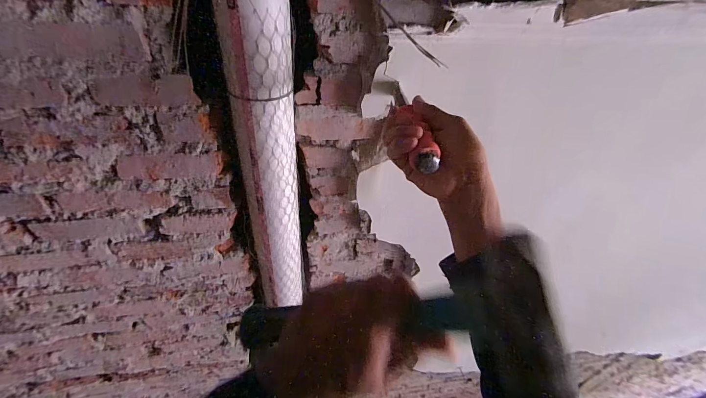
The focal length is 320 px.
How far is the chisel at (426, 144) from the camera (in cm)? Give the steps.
Edge pixels: (383, 77), (434, 173)
Actual size ≈ 13.0 cm
Size in the image = √((434 - 383)² + (173 - 77)²) = 109 px
Distance from the camera = focal length × actual size / size in the image = 320 × 13.0 / 109 = 38.2 cm
